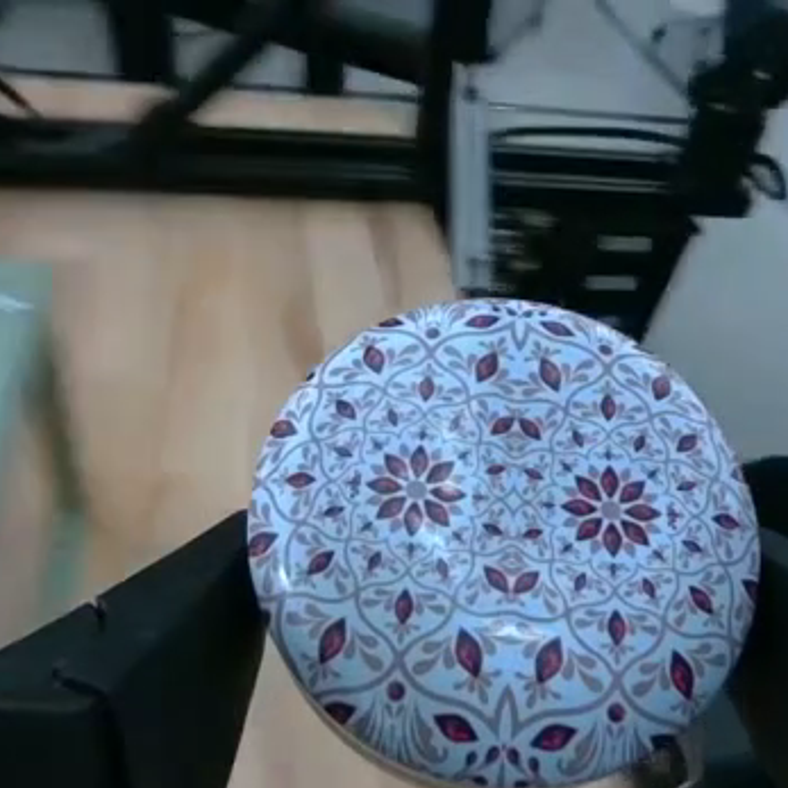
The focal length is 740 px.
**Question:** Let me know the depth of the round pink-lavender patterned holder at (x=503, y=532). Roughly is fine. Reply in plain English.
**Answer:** The depth is 3 inches.

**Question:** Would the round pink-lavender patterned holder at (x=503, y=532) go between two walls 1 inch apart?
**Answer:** nope

